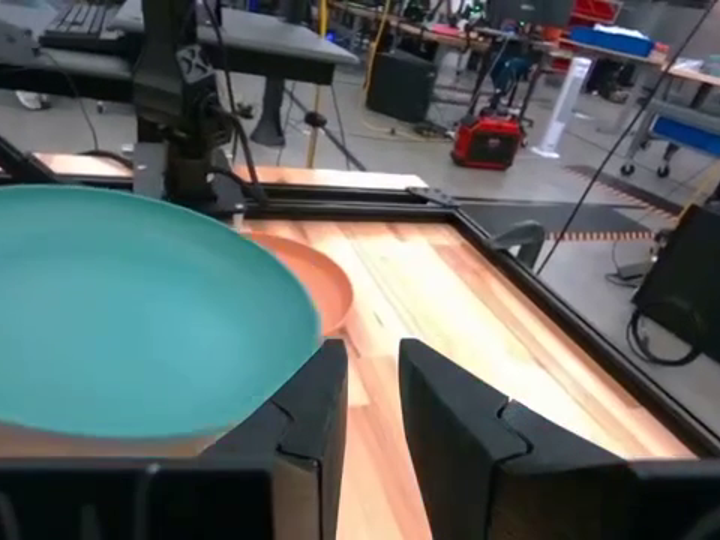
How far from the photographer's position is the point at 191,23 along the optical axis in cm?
47.2

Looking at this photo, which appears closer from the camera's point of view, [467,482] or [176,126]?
[467,482]

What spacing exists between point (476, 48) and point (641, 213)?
2.012 m

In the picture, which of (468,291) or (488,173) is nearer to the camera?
(468,291)

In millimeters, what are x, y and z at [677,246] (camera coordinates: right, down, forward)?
(1373, -100, 2169)

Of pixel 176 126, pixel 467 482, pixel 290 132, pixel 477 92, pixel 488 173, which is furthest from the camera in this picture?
pixel 477 92

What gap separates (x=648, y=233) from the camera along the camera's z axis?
334.2 centimetres

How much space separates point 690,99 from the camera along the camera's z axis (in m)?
4.162

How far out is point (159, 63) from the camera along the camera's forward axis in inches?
18.56

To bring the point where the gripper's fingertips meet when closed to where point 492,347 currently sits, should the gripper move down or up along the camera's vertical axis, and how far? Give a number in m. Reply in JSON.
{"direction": "down", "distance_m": 0.056}

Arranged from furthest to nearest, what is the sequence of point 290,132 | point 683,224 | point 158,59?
point 290,132, point 683,224, point 158,59

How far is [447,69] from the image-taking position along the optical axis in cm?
489.5

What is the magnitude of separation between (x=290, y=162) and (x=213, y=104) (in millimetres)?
2511

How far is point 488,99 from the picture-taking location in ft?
15.337

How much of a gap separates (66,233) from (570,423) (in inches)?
16.13

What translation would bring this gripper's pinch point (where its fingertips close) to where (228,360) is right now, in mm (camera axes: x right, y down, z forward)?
(-84, 36, 181)

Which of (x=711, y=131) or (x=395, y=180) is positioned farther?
(x=711, y=131)

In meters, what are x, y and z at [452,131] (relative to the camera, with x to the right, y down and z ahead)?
(0.798, -1.209, 4.291)

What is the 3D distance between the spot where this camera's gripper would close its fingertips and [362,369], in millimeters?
305

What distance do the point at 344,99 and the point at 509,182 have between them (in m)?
1.961

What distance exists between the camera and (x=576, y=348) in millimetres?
505

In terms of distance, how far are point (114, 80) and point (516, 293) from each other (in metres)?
0.757

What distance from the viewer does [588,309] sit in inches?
89.63

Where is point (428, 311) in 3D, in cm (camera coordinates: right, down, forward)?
(7.0, 4.3, 50.6)

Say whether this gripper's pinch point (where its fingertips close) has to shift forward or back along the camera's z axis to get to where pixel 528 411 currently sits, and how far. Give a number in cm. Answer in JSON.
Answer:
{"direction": "back", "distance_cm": 3.7}

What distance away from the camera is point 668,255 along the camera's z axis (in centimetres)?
219.7

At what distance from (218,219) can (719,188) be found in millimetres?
3235
